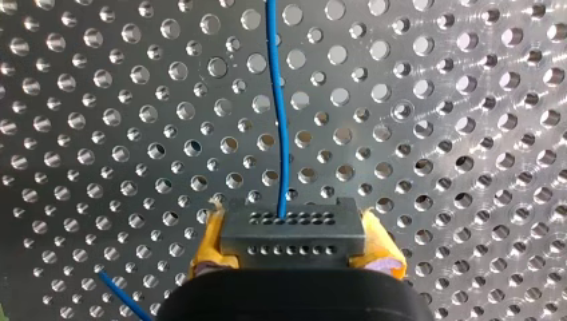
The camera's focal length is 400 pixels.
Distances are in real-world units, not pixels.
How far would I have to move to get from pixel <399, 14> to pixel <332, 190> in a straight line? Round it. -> 0.09 m.
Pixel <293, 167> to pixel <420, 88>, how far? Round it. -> 0.07 m.
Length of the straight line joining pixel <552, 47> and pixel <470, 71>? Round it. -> 0.04 m.
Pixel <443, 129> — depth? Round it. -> 0.20 m.
